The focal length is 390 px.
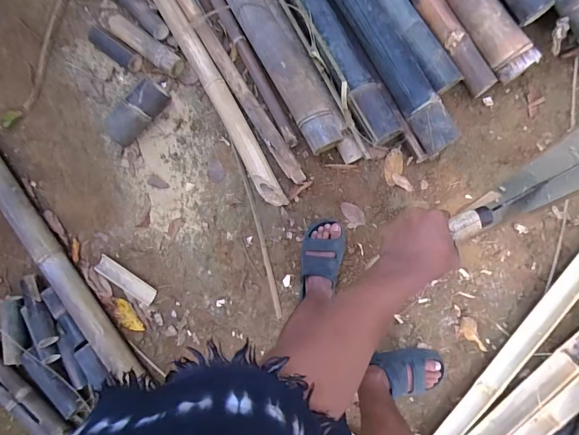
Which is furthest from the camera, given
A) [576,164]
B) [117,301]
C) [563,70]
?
[117,301]

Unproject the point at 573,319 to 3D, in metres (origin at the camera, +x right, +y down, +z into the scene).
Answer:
(0.727, 0.260, 0.986)

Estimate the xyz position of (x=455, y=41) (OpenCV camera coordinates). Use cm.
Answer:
(42.3, -44.9, 98.3)

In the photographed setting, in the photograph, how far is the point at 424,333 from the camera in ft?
3.519

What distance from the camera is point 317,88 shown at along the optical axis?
1.060m

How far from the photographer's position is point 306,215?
1121 millimetres

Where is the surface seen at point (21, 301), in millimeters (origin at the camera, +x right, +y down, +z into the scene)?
(-856, 270, 1232)

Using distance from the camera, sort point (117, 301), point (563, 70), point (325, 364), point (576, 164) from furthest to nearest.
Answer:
point (117, 301) → point (563, 70) → point (576, 164) → point (325, 364)

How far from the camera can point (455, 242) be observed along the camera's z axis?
0.475m

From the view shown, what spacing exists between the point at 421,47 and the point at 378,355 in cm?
80.0

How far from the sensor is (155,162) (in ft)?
4.004

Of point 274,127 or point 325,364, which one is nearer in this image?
point 325,364

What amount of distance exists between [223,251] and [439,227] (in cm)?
83.0

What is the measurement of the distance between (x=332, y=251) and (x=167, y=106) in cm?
67.9

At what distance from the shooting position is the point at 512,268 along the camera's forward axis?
40.31 inches

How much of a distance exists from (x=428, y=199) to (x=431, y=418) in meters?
0.611

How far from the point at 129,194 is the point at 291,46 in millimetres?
680

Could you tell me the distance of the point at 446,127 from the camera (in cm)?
94.4

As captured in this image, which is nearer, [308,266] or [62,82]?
[308,266]

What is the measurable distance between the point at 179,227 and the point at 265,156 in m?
0.363

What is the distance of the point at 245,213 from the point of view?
3.856 feet

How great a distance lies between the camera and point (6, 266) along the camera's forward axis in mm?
1320

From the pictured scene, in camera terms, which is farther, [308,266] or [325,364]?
[308,266]
